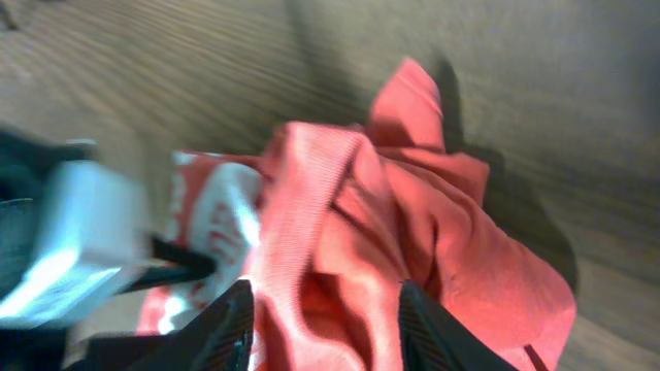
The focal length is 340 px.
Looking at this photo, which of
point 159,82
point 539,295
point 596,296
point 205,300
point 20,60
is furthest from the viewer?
point 20,60

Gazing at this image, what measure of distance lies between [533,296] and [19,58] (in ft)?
1.702

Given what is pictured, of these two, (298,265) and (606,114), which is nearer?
(298,265)

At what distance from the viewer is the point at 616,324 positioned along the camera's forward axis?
0.164 m

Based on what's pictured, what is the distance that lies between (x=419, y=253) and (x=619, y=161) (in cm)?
12.4

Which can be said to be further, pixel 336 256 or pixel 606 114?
pixel 606 114

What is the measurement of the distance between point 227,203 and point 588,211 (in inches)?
7.96

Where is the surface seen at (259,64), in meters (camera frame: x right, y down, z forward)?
(-0.053, -0.093, 0.261)

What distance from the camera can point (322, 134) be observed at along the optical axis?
0.515 ft

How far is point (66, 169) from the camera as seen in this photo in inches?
4.36

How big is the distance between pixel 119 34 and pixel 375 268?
337 millimetres

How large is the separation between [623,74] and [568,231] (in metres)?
0.091

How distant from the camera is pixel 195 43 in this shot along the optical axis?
0.286 m

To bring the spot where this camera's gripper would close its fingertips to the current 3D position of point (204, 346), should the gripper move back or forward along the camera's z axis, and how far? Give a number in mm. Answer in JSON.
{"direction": "back", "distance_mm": 34}

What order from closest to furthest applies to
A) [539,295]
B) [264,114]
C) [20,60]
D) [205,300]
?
[539,295] → [205,300] → [264,114] → [20,60]

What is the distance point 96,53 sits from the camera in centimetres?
32.7

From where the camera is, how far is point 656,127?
0.172 metres

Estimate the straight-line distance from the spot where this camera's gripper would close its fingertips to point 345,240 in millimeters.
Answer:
54

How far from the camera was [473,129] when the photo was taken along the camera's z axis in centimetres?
20.1

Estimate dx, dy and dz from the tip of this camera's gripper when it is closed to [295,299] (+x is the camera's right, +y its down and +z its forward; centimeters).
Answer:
(-1.4, 1.7, 5.5)

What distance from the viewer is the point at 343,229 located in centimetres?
14.9

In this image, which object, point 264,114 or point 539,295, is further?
point 264,114

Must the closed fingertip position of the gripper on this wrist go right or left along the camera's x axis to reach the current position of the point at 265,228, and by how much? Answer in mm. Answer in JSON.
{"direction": "left", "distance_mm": 29}

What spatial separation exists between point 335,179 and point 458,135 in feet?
0.314

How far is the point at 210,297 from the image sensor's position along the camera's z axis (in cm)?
21.4

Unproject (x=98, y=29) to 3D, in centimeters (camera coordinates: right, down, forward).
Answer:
(-22.9, -15.5, 33.2)

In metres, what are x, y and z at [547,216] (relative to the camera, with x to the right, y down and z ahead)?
(0.120, 0.018, 0.181)
